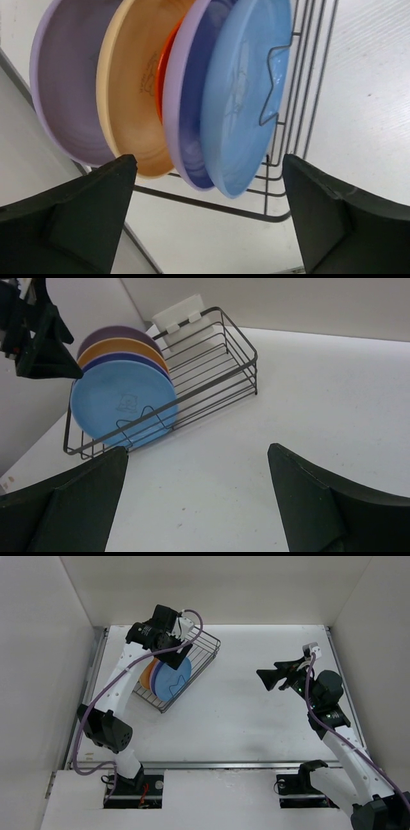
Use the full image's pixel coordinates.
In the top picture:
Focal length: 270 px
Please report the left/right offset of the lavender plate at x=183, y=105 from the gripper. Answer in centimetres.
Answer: That's 1.7 centimetres left.
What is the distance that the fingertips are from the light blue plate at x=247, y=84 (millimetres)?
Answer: Roughly 130 millimetres.
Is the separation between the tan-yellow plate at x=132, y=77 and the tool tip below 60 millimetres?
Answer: No.
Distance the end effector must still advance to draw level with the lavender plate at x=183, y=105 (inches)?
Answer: Approx. 1.7 inches.
